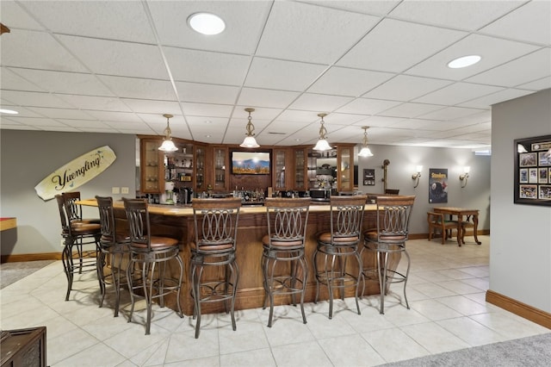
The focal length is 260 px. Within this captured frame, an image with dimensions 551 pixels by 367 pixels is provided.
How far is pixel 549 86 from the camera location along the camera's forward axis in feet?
8.95

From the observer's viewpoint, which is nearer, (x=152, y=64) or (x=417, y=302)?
(x=152, y=64)

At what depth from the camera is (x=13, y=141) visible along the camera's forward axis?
16.3 feet

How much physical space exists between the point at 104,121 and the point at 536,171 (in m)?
6.05

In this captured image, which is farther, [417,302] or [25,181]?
[25,181]

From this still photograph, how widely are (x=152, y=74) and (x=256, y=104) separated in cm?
130

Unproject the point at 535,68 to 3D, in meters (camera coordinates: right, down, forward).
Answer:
(2.32, -1.03, 2.30)

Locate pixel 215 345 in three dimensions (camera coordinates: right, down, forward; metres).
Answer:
(-0.55, 1.48, 2.36)

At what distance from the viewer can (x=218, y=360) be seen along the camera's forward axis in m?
2.16

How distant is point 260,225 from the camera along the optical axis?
10.2 ft

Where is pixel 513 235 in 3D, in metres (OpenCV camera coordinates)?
(2.86, 0.63, 3.09)

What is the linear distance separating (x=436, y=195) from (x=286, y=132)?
5.09 meters

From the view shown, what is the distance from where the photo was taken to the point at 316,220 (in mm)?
3268

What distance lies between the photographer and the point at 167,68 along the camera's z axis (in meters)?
2.33

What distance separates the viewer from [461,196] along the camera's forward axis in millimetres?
7621

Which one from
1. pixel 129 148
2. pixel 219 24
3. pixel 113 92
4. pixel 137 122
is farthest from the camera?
pixel 129 148

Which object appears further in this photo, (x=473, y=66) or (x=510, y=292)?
(x=510, y=292)

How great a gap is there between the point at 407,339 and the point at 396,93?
260 centimetres

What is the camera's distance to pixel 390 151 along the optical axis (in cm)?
706

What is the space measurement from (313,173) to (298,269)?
13.6 ft

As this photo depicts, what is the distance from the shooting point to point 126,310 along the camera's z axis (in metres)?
3.01

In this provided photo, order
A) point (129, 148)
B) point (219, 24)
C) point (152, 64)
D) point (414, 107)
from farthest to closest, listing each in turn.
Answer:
point (129, 148), point (414, 107), point (152, 64), point (219, 24)

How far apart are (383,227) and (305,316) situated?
1.59m
